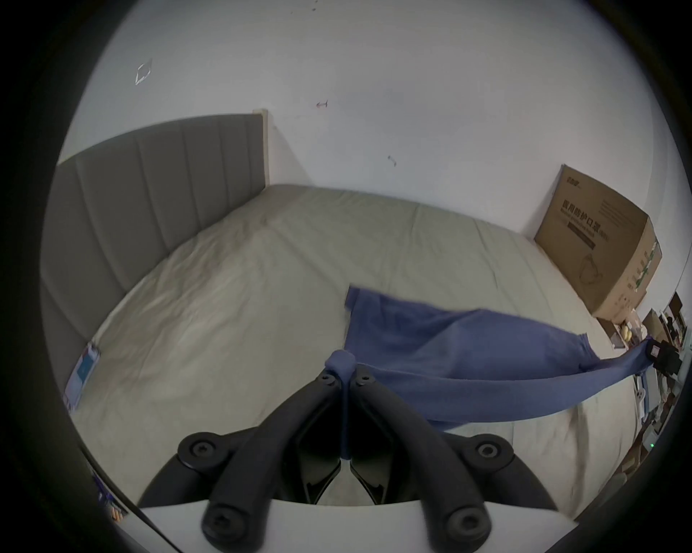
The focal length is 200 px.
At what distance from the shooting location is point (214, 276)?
14.66 inches

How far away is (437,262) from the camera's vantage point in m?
0.492

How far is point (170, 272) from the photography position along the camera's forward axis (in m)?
0.363

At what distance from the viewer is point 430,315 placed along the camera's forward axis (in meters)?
0.336

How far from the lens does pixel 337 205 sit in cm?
72.0

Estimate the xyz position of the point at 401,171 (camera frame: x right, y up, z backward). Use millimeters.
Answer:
(248, 474, -820)

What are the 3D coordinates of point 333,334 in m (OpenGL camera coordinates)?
(-0.020, -0.088, -0.304)

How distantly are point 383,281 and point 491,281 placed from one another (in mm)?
316

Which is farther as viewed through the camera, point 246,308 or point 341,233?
point 341,233

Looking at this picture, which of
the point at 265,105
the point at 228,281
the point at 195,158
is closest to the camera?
the point at 228,281

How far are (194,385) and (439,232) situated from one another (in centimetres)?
74.3

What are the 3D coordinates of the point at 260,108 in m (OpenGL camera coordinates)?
(-0.403, 0.792, -0.683)

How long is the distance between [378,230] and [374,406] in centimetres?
55.4

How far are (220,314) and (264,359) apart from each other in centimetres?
12.1

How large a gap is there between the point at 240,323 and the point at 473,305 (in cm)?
45.2

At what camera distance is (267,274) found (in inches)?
15.45

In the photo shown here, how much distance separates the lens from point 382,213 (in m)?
0.700

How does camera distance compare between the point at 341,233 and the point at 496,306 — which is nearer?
the point at 496,306

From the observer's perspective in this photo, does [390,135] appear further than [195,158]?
Yes

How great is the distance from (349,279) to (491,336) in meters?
0.292

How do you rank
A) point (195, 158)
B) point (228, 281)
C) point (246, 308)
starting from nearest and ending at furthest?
point (246, 308) < point (228, 281) < point (195, 158)

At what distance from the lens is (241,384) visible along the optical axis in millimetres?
225

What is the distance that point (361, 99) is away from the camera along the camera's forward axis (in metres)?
0.638
